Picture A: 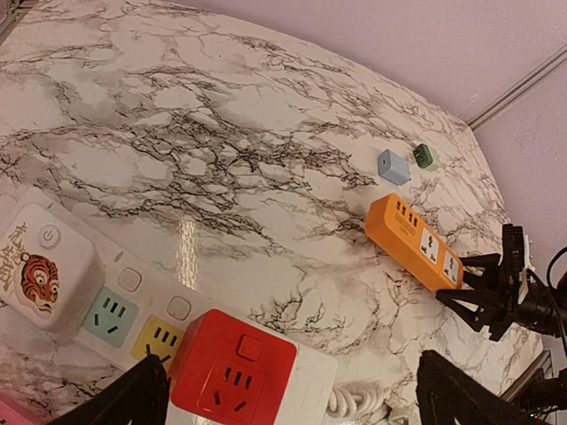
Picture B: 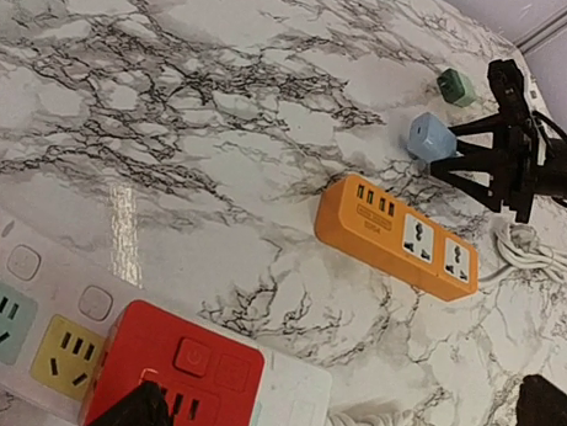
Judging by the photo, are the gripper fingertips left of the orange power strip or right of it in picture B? left
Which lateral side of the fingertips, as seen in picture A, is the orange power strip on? right
